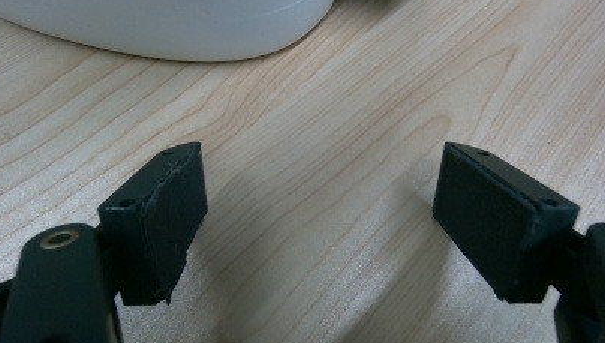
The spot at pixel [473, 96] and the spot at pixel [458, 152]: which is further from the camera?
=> the spot at pixel [473, 96]
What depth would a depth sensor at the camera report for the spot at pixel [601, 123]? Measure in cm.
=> 12.0 cm
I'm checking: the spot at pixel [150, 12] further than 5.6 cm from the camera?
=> yes
